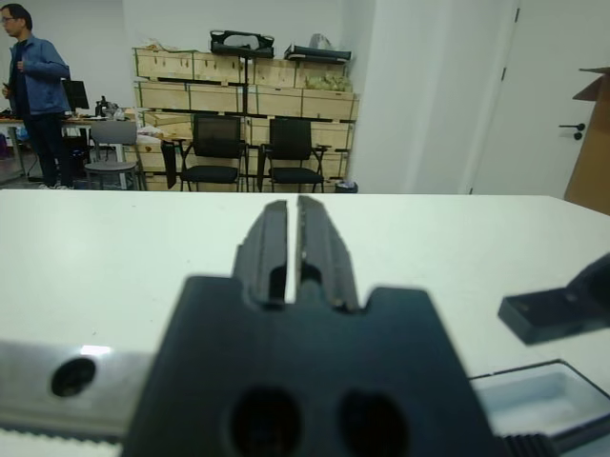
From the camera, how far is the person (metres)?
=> 2.02 m.
